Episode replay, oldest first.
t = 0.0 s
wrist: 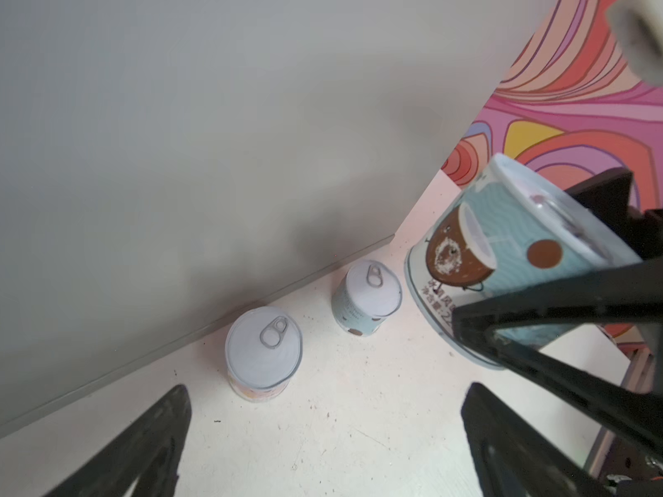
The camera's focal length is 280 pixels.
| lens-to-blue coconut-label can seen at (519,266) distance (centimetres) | 10.6 |
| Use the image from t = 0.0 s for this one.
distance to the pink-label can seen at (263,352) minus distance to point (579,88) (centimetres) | -21.8 |
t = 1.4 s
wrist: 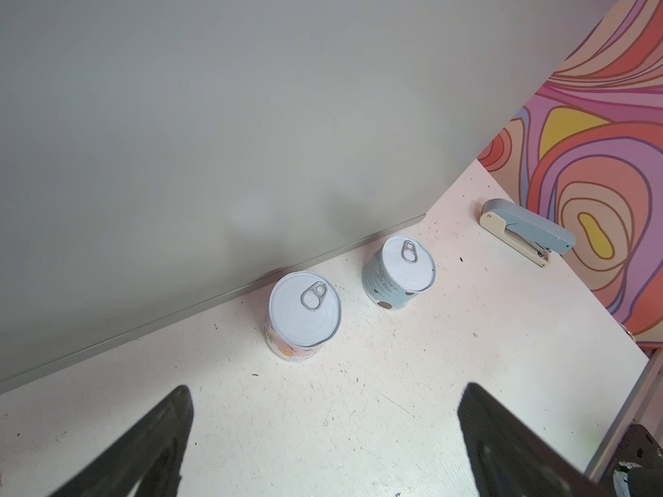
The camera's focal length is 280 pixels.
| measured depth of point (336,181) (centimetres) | 23.4 |
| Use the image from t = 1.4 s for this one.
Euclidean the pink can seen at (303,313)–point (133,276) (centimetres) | 14.6 |
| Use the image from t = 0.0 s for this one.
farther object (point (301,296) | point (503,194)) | point (301,296) |
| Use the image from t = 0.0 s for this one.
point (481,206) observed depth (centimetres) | 11.4 |
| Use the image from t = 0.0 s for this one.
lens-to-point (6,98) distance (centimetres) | 8.7 |
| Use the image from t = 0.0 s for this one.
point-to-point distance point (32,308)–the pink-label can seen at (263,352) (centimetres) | 16.5 |
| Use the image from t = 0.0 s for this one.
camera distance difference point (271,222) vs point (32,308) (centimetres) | 7.6 |
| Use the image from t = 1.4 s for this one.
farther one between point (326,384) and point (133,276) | point (326,384) |
